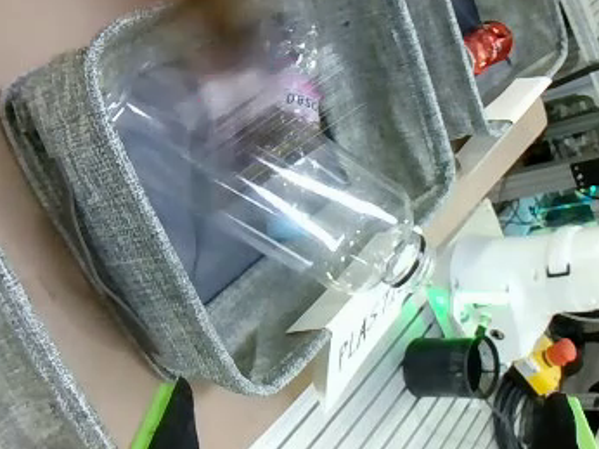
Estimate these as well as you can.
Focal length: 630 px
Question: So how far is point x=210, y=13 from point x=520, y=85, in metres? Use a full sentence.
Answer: Going straight from point x=210, y=13 to point x=520, y=85 covers 0.407 metres.

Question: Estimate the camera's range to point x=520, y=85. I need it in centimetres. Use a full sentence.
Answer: From the viewpoint of this photo, point x=520, y=85 is 68.5 centimetres away.

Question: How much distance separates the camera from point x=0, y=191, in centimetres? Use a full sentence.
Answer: Seen from the camera, point x=0, y=191 lies at a depth of 35.1 centimetres.

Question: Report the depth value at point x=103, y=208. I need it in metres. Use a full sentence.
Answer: The camera is separated from point x=103, y=208 by 0.324 metres.

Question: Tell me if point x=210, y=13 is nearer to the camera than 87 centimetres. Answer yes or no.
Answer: Yes.

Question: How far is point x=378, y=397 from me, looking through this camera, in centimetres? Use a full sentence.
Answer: Point x=378, y=397 appears at a camera distance of 76.8 centimetres.

